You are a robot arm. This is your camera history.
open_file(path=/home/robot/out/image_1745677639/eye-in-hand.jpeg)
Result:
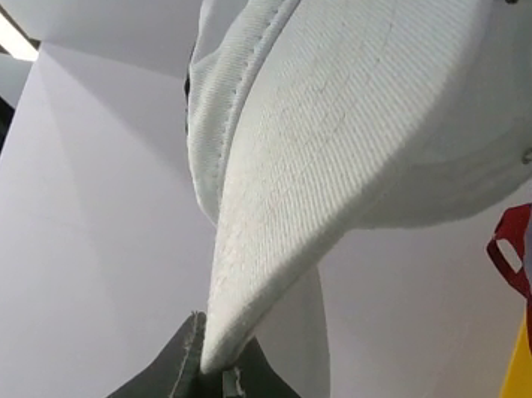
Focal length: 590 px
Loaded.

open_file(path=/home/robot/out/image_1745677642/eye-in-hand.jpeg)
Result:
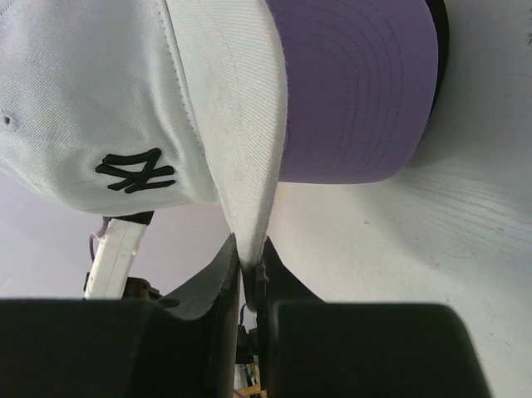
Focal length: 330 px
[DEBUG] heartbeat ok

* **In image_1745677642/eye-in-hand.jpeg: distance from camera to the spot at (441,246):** 204 mm
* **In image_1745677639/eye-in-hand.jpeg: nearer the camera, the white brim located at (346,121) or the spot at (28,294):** The white brim located at (346,121)
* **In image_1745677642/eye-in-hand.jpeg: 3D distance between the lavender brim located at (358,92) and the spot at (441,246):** 118 mm
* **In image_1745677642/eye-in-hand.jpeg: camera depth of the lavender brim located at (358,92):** 149 mm
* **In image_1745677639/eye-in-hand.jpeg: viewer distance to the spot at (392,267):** 913 mm
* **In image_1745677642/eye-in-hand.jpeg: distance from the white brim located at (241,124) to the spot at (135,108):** 78 mm
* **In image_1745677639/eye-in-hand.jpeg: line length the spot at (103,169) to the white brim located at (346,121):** 949 mm
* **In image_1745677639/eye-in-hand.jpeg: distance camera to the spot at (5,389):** 948 mm
